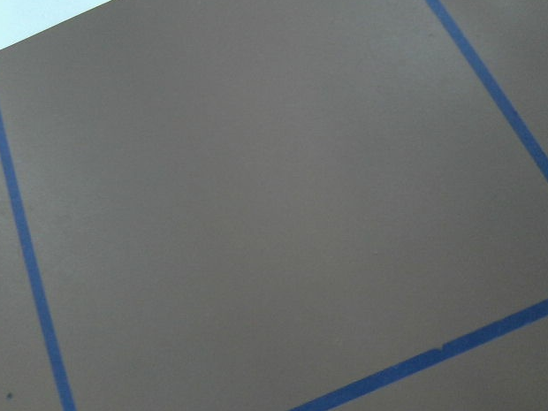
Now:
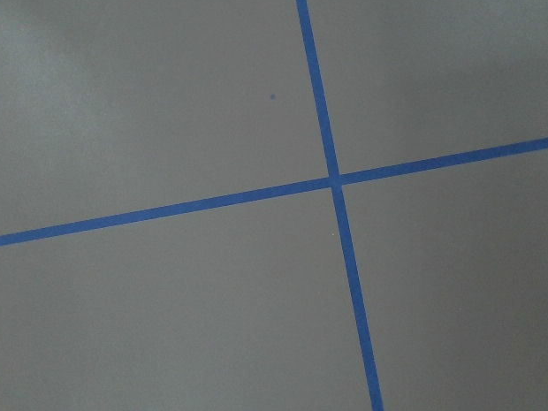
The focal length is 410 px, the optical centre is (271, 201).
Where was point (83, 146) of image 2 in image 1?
out of view
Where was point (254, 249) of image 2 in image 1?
out of view
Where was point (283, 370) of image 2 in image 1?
out of view
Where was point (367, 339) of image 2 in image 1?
out of view
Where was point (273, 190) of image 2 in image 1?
out of view
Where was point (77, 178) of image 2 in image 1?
out of view
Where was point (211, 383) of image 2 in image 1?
out of view
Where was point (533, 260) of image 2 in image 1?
out of view
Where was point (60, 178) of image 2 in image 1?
out of view
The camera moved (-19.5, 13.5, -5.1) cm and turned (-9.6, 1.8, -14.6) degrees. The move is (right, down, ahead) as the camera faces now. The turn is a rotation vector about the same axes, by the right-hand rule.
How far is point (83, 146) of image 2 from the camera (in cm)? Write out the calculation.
Same point in image 1: out of view, so can't triangulate
Depth ≈ 40.3 cm
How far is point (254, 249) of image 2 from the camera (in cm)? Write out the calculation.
Same point in image 1: out of view, so can't triangulate
Depth ≈ 38.5 cm
